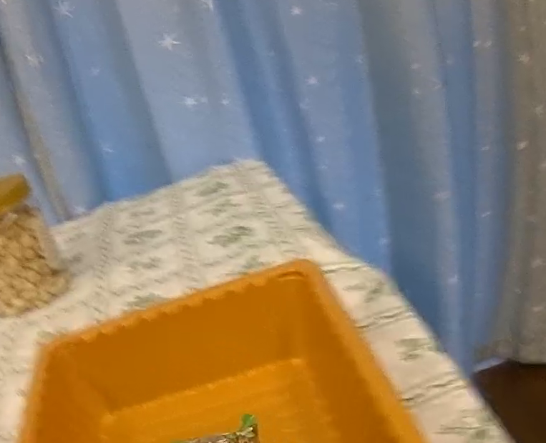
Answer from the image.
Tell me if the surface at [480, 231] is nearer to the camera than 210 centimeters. Yes.
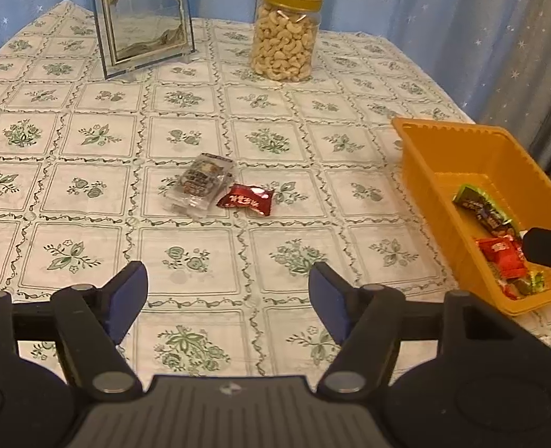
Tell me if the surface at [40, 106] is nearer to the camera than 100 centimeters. Yes.
